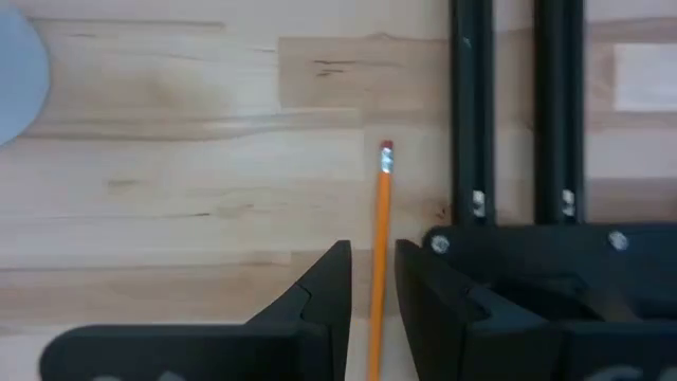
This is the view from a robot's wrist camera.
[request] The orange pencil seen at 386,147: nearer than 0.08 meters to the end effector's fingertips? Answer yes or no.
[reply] No
